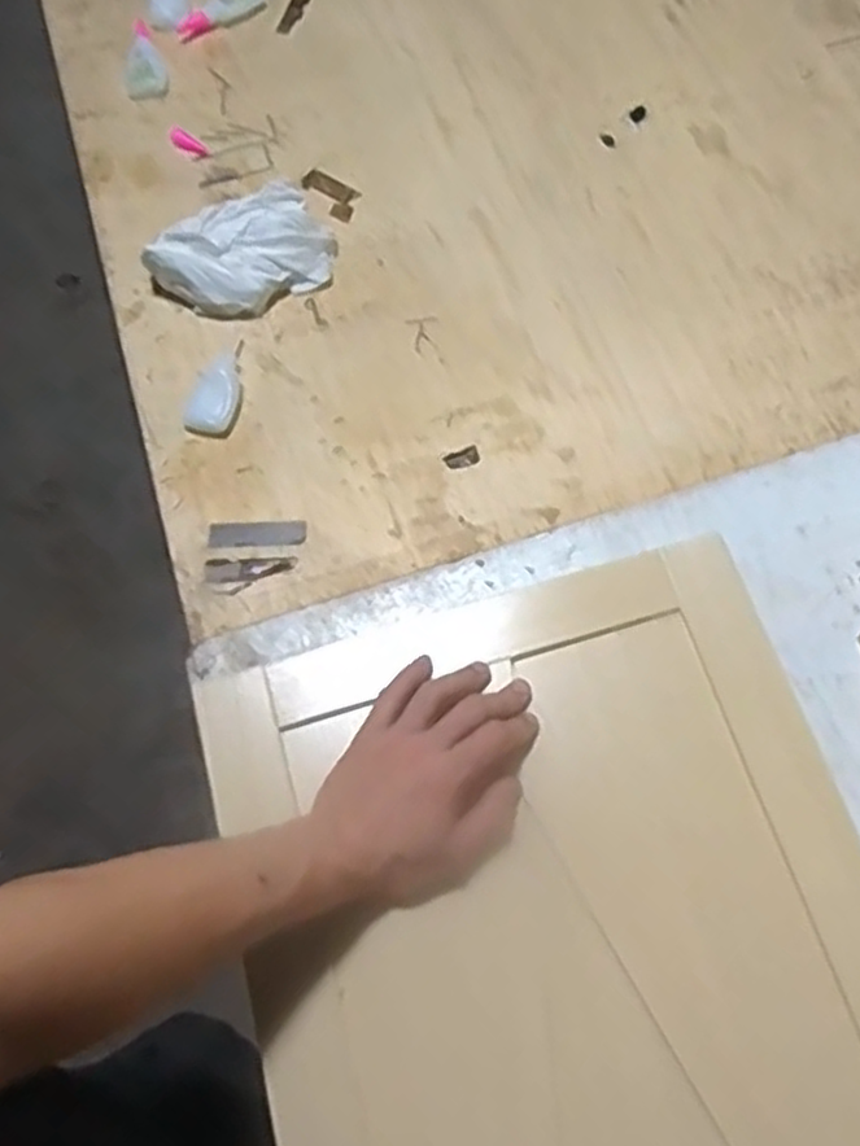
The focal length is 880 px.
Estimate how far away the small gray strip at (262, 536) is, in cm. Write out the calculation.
Opposite edges: (208, 536), (306, 533)
Actual span ≈ 7.9 cm
Apparent span = √((306 - 208)² + (536 - 533)²) = 98 px
Distance = focal length · actual span / apparent span = 880 · 7.9 / 98 = 70.9 cm
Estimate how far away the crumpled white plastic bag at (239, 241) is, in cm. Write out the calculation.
Opposite edges: (164, 292), (322, 223)
Actual span ≈ 15.7 cm
Apparent span = √((322 - 164)² + (292 - 223)²) = 172 px
Distance = focal length · actual span / apparent span = 880 · 15.7 / 172 = 80.3 cm
